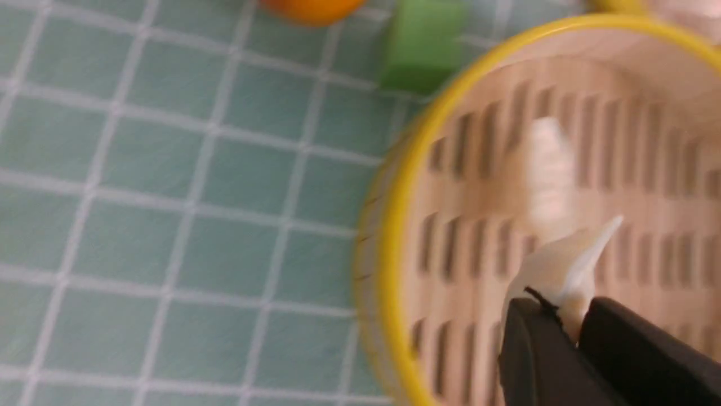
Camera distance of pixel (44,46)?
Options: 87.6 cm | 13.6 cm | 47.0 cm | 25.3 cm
25.3 cm
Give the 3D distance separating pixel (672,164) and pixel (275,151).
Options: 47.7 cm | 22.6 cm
22.6 cm
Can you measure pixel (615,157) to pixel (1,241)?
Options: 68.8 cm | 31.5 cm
31.5 cm
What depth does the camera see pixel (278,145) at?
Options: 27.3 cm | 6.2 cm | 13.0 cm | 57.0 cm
27.3 cm
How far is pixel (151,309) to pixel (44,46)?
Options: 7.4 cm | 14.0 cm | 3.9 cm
14.0 cm
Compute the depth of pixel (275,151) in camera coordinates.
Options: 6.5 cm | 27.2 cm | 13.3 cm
27.2 cm
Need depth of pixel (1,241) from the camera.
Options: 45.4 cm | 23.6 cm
23.6 cm
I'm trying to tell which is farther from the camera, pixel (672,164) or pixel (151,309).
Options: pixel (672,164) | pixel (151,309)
pixel (672,164)
